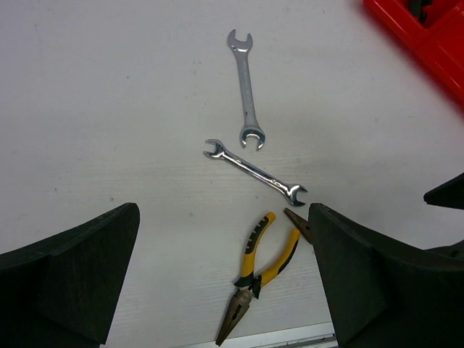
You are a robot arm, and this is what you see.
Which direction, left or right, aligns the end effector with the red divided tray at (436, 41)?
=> right
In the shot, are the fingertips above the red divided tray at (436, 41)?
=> no
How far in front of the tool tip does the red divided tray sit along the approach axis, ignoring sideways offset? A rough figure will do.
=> 32 centimetres
